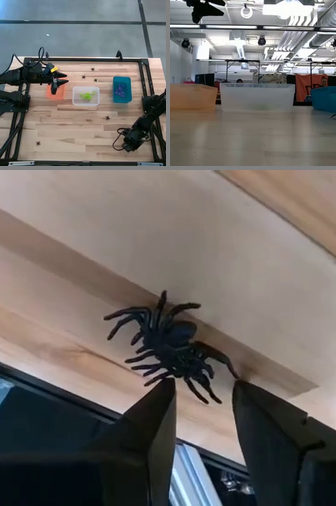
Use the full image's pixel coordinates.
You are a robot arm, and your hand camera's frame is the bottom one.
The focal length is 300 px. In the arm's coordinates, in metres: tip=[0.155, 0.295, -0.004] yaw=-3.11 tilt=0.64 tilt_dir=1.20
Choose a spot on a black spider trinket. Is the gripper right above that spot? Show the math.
Black spider trinket: pixel (175, 350)
Spot straight below the gripper: (211, 385)
Error right in the picture ~ -0.013 m
Error up in the picture ~ 0.019 m
Picture right, in the arm's axes = (cos(yaw), sin(yaw)) = (cos(-3.11), sin(-3.11)) = (-1.000, -0.032)
Picture up, in the arm's axes = (-sin(yaw), cos(yaw)) = (0.032, -1.000)
Move = error right * picture right + error up * picture up = -0.013 * (-1.000, -0.032) + 0.019 * (0.032, -1.000) = (0.014, -0.019) m
New position = tip + move = (0.155, 0.295) + (0.014, -0.019) = (0.169, 0.276) m
Length of the move = sqrt(0.014**2 + (-0.019)**2) = 0.024 m
Lined up (within 0.02 m)? 0.024 >= 0.02, so no
